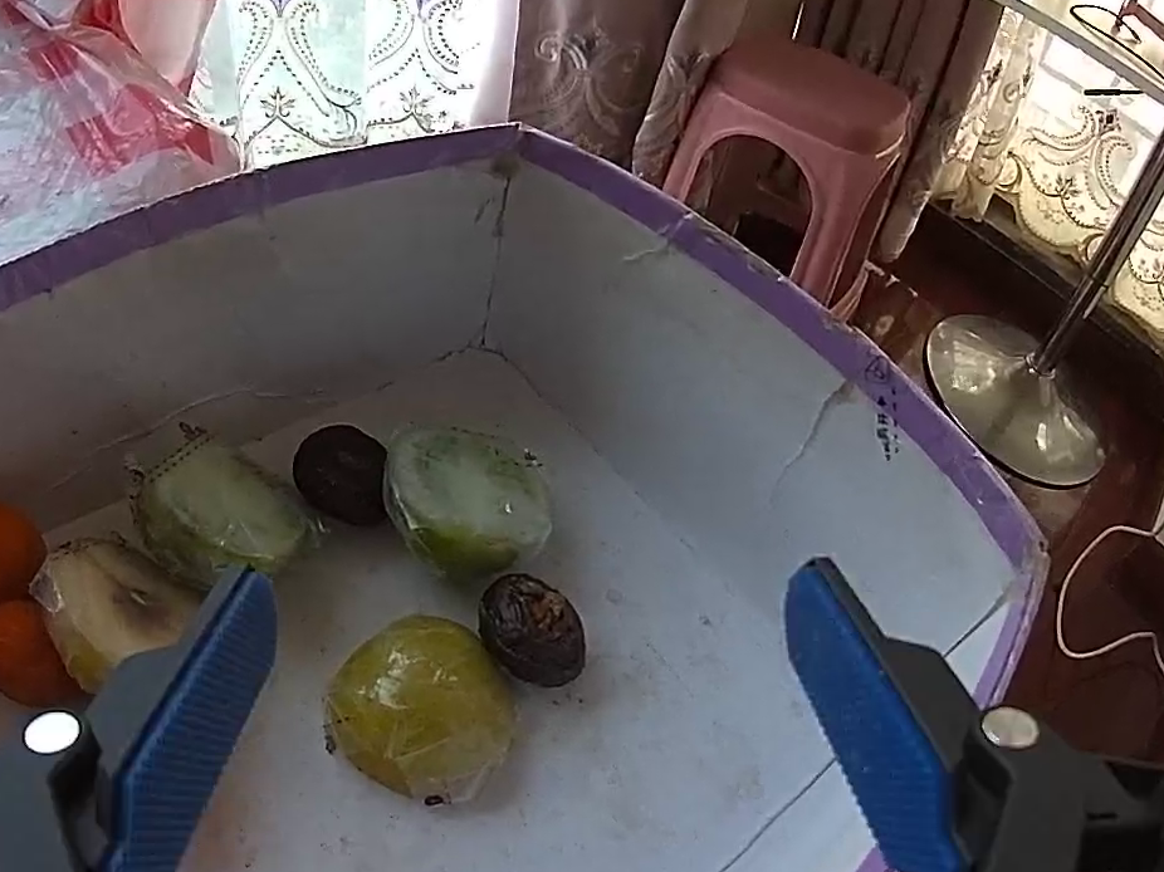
Hey, how wide's the dark round fruit at <533, 632>? No need to be exact. Answer: Approx. 4 cm.
I want to know how far the dark round fruit at <533, 632> is from the camera. No need to be exact. Answer: Approx. 23 cm.
In this image, which is closer: the yellow-green fruit at <421, 711> or the pink stool? Answer: The yellow-green fruit.
What's the length of the vector from the dark round fruit at <533, 632> to the yellow-green fruit at <421, 711>? No need to be exact. Answer: Approx. 4 cm.
